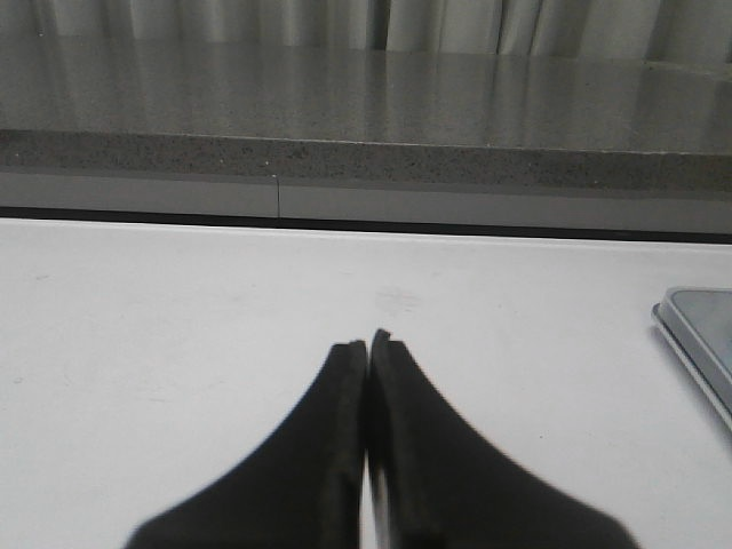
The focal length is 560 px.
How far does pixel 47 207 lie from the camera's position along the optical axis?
1.914ft

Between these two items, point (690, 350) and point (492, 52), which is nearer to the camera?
point (690, 350)

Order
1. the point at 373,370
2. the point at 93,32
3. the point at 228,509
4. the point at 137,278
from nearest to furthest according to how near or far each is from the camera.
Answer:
1. the point at 228,509
2. the point at 373,370
3. the point at 137,278
4. the point at 93,32

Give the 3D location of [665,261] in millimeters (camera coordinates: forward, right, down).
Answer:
(552, 291, 12)

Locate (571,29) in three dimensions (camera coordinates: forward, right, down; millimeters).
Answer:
(1131, 409, -440)

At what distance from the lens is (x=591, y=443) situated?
0.34 meters

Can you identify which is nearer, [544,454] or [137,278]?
[544,454]

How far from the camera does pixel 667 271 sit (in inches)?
20.98

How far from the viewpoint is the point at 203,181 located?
22.48 inches

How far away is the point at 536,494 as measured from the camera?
0.212 feet

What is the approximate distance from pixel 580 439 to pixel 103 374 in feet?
1.01

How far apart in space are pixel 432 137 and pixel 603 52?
77.6cm

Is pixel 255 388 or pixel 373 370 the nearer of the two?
pixel 373 370

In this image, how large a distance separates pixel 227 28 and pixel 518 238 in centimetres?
77.3

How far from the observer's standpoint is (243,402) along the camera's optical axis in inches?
14.11

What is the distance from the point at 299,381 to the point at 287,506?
32.4 centimetres

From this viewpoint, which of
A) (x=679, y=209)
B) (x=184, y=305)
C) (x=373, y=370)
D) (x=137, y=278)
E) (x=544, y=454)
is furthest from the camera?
(x=679, y=209)

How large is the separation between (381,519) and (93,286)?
0.45 meters

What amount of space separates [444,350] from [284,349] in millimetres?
117

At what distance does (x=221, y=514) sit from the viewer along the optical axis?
0.197 ft

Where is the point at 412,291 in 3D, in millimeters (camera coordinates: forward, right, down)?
(486, 39, 36)

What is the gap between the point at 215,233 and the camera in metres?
0.57

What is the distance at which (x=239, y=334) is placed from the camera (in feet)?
1.38
